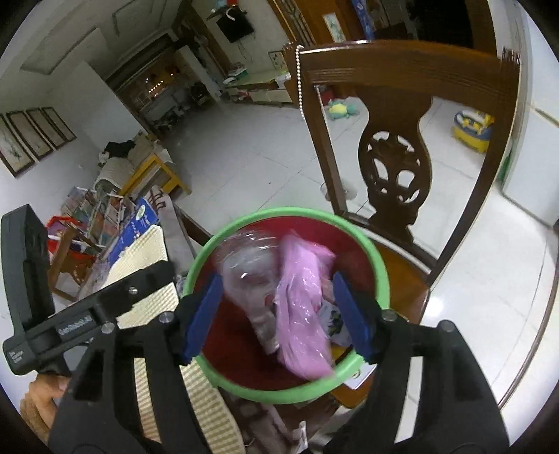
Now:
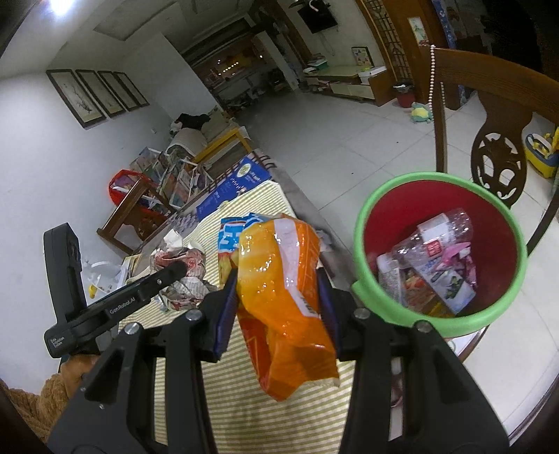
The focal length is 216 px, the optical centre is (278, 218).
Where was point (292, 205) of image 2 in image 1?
[167, 251]
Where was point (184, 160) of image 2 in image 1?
[110, 194]
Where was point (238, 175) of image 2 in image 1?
[137, 218]
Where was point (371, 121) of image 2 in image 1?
[289, 124]
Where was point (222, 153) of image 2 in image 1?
[145, 181]
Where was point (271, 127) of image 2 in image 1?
[195, 144]
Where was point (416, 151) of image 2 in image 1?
[335, 149]
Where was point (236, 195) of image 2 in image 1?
[133, 241]
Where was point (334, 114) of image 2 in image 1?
[253, 123]
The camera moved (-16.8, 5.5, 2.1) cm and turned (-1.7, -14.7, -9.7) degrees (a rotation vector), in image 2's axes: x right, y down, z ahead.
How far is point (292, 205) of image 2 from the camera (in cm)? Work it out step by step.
Same point in image 1: (167, 251)
Lens distortion: too large to triangulate
Estimated depth ≈ 46.5 cm
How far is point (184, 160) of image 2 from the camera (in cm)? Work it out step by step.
Same point in image 1: (110, 194)
Lens distortion: too large to triangulate
Estimated depth ≈ 191.1 cm
